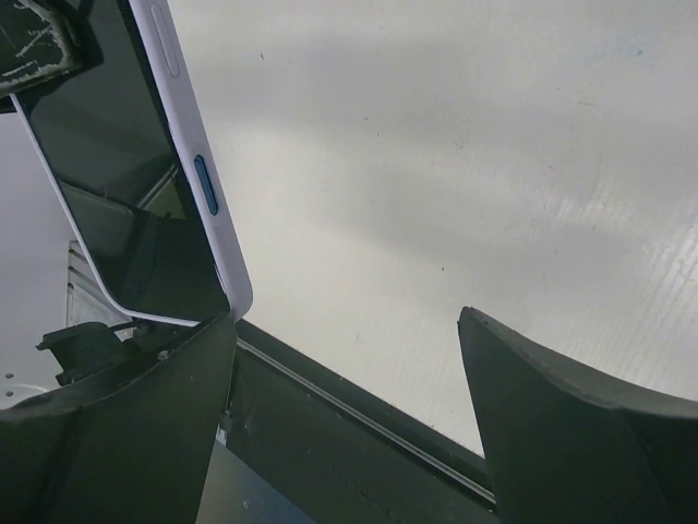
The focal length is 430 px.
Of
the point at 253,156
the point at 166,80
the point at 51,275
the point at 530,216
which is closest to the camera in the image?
the point at 166,80

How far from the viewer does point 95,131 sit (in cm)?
13.6

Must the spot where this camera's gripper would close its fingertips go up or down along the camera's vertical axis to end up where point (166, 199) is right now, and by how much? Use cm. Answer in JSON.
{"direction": "up", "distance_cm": 3.9}

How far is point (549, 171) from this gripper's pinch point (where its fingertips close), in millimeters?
207

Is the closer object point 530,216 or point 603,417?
point 603,417

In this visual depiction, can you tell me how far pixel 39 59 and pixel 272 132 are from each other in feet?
0.99

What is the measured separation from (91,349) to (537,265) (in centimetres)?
41.6

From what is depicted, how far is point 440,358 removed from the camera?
343 mm

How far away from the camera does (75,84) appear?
13.0 centimetres

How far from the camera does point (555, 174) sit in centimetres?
28.2

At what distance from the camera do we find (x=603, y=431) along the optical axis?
0.06 metres

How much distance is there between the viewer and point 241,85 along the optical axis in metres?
0.43

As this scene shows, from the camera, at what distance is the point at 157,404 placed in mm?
90

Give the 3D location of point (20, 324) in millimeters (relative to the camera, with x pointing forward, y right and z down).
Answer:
(658, -516, 89)

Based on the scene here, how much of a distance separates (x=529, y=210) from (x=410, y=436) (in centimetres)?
21.1

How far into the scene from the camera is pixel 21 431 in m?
0.05

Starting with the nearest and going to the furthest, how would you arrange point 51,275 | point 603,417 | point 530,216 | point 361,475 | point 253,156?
point 603,417, point 530,216, point 361,475, point 253,156, point 51,275

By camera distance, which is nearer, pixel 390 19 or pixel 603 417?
pixel 603 417

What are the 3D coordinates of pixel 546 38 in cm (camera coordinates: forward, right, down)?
(27.6, 12.9, -15.0)

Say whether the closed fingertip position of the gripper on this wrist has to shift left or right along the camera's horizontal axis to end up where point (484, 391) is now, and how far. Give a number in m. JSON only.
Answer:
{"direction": "right", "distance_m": 0.040}

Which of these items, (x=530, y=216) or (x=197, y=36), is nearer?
(x=530, y=216)

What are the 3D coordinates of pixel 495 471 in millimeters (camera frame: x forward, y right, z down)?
(112, 39, 54)

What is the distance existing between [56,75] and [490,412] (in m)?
0.16

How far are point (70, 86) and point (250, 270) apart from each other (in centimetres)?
32.8

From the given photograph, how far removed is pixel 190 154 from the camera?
12.1 centimetres

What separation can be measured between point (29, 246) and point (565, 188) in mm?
717

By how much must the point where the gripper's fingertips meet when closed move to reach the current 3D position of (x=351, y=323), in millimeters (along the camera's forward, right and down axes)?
(238, 3, 33)
